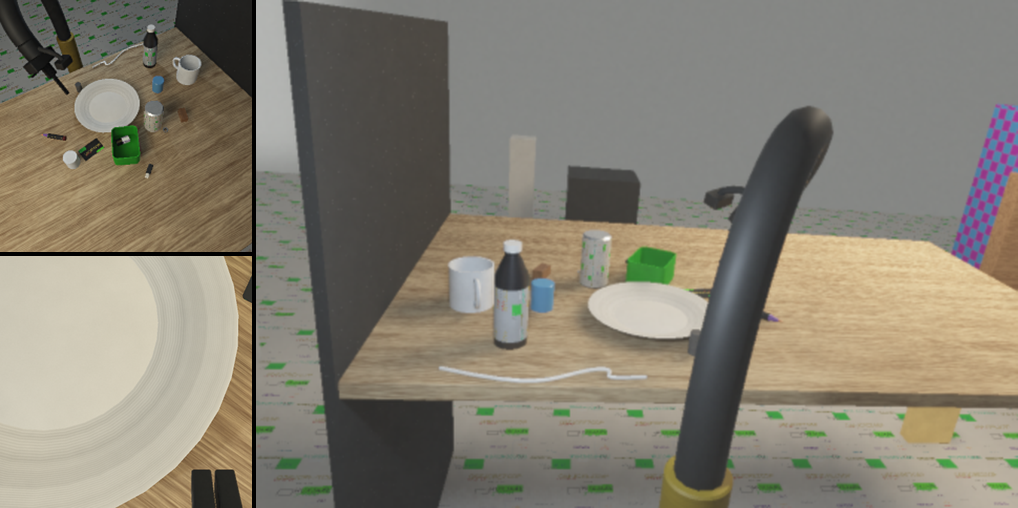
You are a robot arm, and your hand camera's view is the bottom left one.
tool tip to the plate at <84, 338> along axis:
15 cm
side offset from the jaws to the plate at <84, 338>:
8 cm to the left
